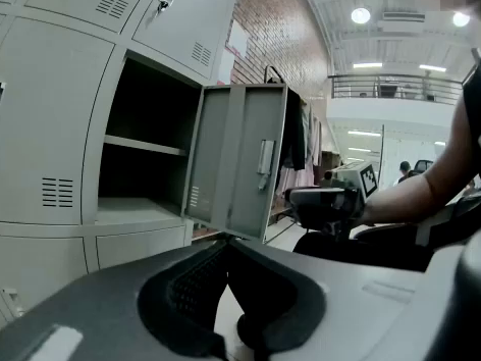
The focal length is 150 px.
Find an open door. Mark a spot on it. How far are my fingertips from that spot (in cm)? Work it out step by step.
Where the fingertips would meet: at (243, 239), depth ≈ 11.0 cm
Open door: at (239, 159), depth ≈ 41.2 cm
Forward = object depth − fingertip depth = 41.2 − 11.0 = 30.2 cm
Right of the fingertips ≈ 1.0 cm
Down from the fingertips ≈ -7.9 cm
Straight-line distance = √(forward² + right² + down²) = √(30.2² + 1.0² + (-7.9)²) = 31.2 cm
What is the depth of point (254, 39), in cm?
123.7
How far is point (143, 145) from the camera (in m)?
0.340
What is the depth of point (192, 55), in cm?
39.8
